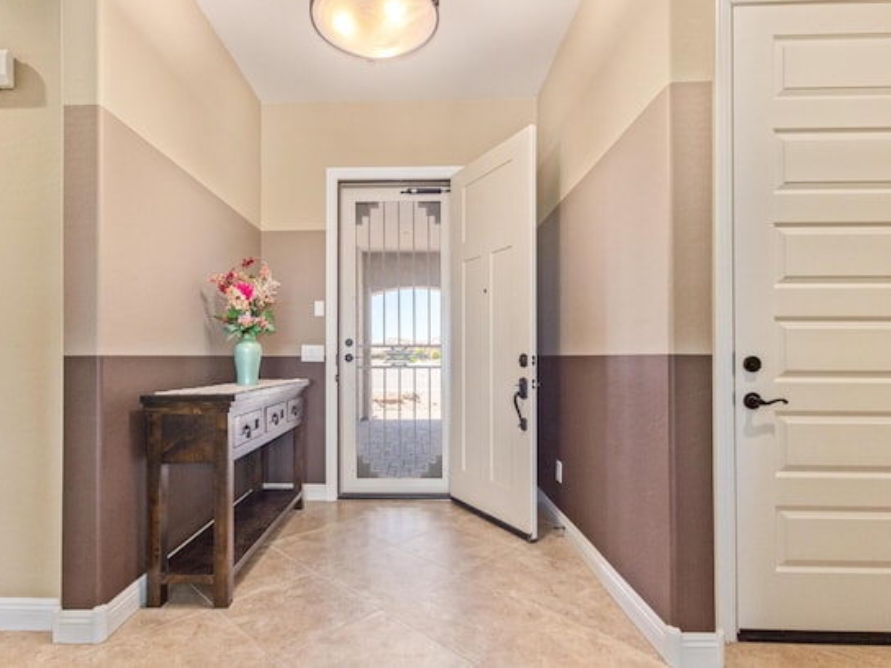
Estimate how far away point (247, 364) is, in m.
2.826
